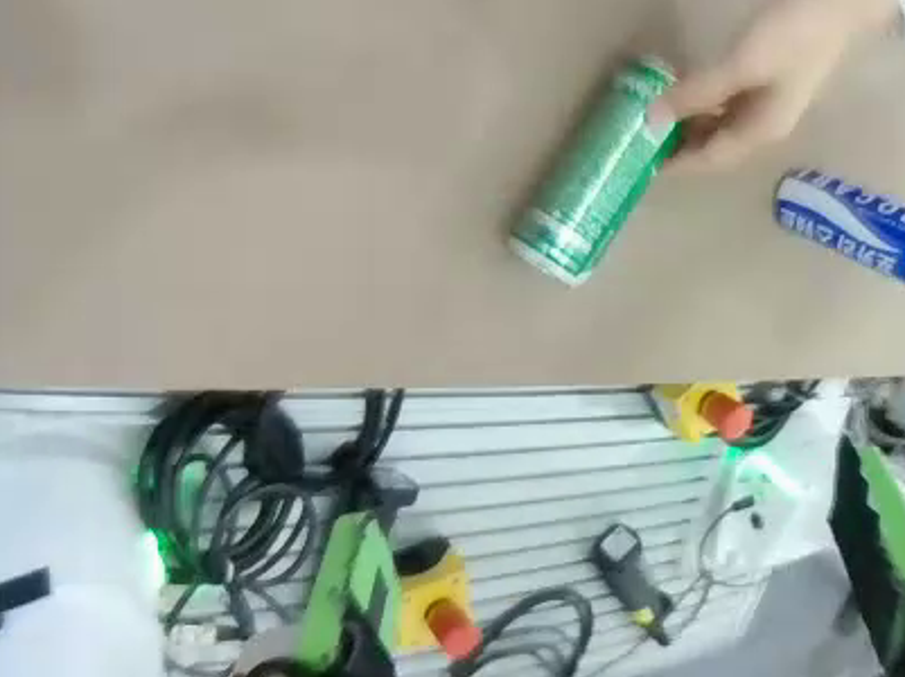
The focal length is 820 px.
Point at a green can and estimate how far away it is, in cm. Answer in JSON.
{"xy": [603, 172], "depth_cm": 45.8}
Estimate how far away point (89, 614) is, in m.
0.373
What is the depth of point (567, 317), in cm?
53.8
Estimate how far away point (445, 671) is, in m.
0.811
